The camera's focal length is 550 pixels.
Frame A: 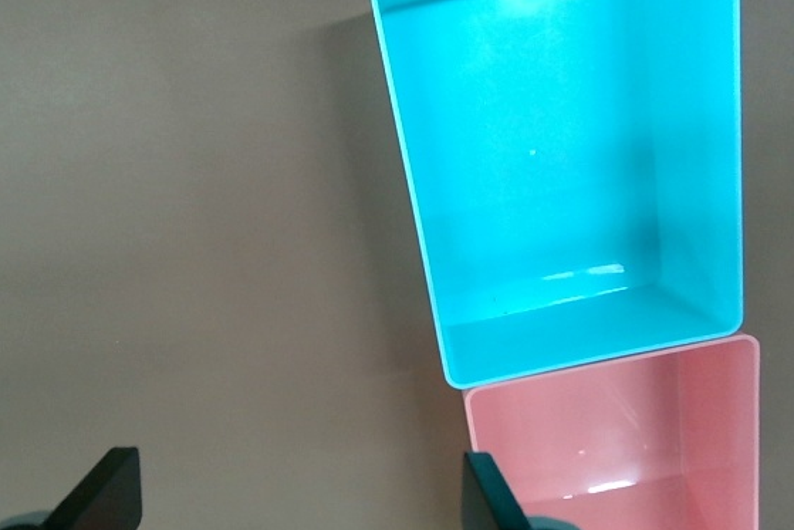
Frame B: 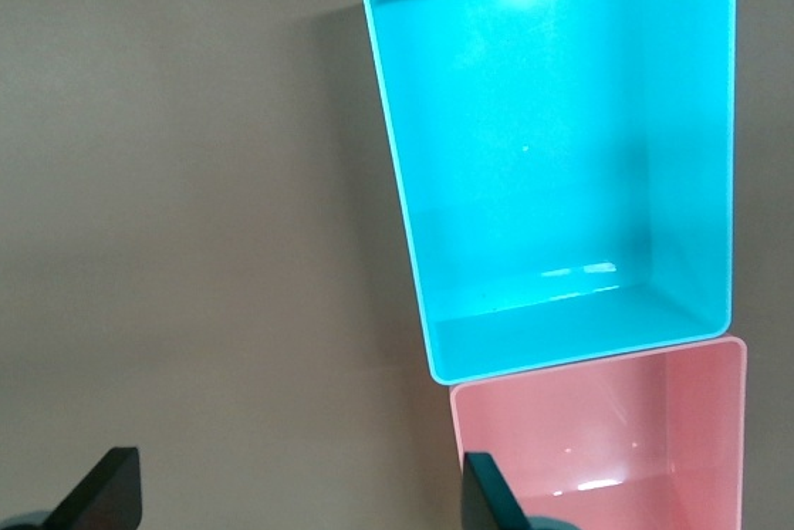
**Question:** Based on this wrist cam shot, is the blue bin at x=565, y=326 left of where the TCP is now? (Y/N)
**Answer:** N

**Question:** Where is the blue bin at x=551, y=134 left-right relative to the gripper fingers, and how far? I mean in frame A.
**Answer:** 20.3 cm right

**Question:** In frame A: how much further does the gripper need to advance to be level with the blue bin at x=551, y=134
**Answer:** 34.8 cm

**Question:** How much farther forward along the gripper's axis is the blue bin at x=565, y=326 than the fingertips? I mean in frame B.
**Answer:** 32.7 cm

